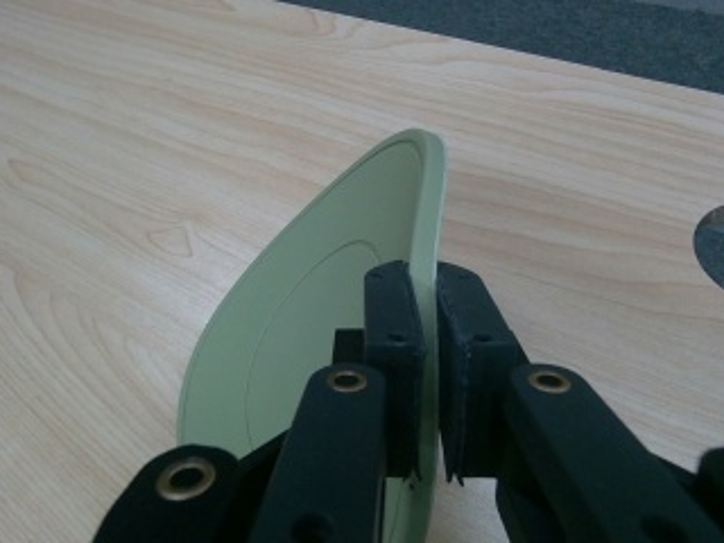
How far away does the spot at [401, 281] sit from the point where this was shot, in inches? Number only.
4.1
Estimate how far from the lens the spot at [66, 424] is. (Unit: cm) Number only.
21.6
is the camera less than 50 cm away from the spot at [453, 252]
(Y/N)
Y
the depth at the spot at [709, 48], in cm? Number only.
99.8
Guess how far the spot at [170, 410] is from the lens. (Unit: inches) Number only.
8.3
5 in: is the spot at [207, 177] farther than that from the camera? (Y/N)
Y
